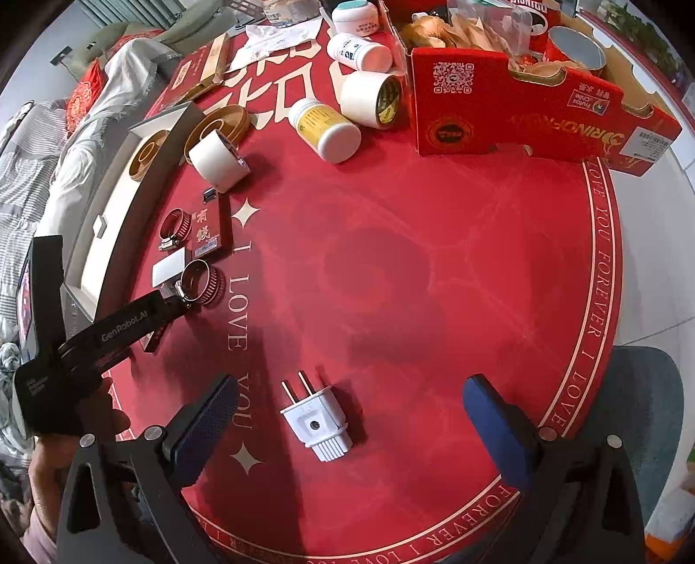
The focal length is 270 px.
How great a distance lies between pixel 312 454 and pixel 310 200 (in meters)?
0.178

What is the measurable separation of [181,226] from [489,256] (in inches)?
9.78

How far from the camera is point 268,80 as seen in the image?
0.262 m

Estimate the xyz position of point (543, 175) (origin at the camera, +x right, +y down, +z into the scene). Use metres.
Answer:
(0.149, -0.085, 0.156)

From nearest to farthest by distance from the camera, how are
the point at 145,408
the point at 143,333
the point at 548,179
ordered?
the point at 143,333
the point at 548,179
the point at 145,408

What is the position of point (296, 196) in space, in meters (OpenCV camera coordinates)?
(-0.039, -0.066, 0.199)

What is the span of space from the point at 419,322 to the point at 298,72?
31.1cm

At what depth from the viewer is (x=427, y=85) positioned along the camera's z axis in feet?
0.384

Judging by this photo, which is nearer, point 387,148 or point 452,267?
point 452,267

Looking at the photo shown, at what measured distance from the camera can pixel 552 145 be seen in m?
0.142

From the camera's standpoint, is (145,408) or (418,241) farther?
(145,408)

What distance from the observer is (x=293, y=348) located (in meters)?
0.170

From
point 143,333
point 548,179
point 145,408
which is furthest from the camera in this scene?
point 145,408

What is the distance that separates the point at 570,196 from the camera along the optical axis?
0.484 feet

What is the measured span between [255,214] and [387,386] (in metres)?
0.160

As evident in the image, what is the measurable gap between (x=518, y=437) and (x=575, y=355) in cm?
11.5

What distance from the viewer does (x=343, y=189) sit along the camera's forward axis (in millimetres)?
190

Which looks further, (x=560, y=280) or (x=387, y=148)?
(x=387, y=148)

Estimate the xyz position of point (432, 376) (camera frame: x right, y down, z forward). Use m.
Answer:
(0.050, 0.055, 0.146)

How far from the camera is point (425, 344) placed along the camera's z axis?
15.2cm

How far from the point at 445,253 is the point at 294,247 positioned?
102 millimetres

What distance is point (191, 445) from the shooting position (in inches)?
2.53

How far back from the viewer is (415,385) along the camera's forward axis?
0.482 feet
